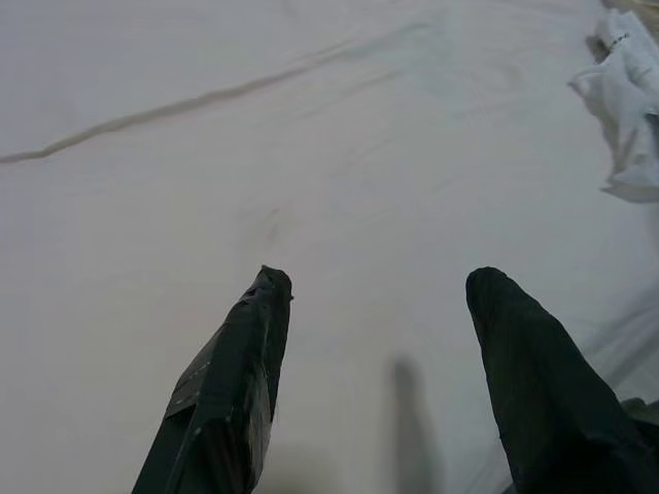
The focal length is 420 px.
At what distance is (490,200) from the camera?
21.0cm

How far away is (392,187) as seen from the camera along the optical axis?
0.709 feet

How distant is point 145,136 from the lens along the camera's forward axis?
250 mm

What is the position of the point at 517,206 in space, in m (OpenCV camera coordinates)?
(0.091, -0.020, 0.207)

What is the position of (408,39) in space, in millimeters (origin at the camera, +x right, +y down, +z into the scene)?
(53, -148, 298)

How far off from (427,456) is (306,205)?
0.404 ft

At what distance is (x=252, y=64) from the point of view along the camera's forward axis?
289mm

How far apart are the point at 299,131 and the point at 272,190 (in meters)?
0.049

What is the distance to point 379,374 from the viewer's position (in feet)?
0.526

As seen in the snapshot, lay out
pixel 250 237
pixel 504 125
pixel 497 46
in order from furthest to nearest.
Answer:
pixel 497 46
pixel 504 125
pixel 250 237

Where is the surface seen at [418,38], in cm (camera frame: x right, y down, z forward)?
(6.0, -14.9, 29.8)

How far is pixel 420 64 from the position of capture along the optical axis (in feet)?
0.919

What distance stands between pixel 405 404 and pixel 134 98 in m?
0.249

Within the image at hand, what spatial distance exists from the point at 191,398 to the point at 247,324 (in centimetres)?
1.7

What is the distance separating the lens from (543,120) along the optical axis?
0.794 ft

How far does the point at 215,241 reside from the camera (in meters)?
0.200

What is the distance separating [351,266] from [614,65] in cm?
22.1

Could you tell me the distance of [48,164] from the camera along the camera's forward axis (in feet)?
0.781

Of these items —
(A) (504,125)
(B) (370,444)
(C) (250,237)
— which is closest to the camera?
(B) (370,444)

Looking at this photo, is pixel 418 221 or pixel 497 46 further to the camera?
pixel 497 46

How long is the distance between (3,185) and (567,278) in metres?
0.291

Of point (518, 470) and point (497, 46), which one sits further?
point (497, 46)
